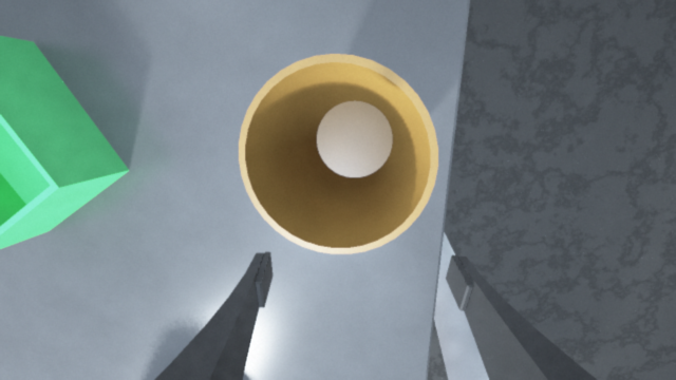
The left/right gap between the gripper fingers and the bin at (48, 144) measures 20.5 centimeters to the left.
To aim the arm at the spot at (209, 302), jog it 12.6 centimeters to the left and 14.7 centimeters down.
To be level with the cup, the gripper must still advance 12.0 centimeters.
To be in line with the cup, the fingertips should slide 0.7 centimeters to the left.
Relative to where the gripper currently aims, the spot at (335, 7) lies 0.9 centimeters to the left and 8.7 centimeters up.
To reach the spot at (4, 251), the hand has to go left.
In the gripper's forward direction, the gap from the tips to the bin measures 11.4 centimeters.
